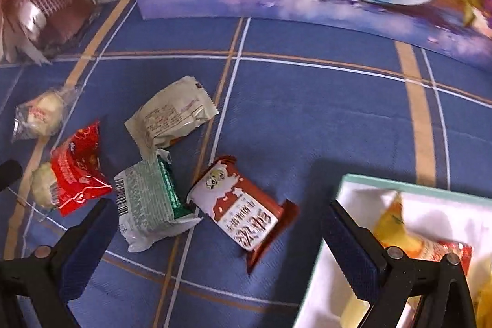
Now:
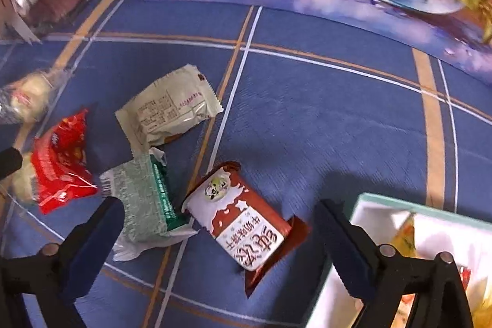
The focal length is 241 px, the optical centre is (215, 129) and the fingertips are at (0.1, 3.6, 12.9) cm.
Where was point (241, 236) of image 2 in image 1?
[239, 220]
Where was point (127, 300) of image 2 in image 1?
[140, 289]
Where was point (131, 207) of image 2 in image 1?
[142, 200]
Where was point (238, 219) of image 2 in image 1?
[236, 204]
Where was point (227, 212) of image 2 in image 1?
[225, 199]
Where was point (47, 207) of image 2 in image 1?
[66, 209]
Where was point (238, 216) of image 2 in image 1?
[236, 202]
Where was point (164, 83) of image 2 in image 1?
[166, 94]
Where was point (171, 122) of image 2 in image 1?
[174, 127]
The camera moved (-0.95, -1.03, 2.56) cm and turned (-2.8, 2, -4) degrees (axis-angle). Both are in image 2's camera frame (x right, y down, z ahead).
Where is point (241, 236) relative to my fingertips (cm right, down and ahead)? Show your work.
In image 1: (239, 220)
Lens distortion: too large to triangulate
Estimated depth ~ 13.9 cm
Right of the camera ~ 1.6 cm
Down from the camera ~ 6.7 cm
Offset = (right, down, depth) - fingertips = (1.6, 6.7, 13.9) - (0.1, 3.6, 12.9) = (1.5, 3.1, 1.0) cm
Between the fingers? no
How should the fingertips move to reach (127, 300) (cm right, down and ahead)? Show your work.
In image 1: (140, 289)
Lens distortion: too large to triangulate
Estimated depth ~ 14.7 cm
Right of the camera ~ -7.1 cm
Down from the camera ~ 13.6 cm
Offset = (right, down, depth) - fingertips = (-7.1, 13.6, 14.7) - (0.1, 3.6, 12.9) = (-7.2, 10.0, 1.8) cm
Between the fingers? no
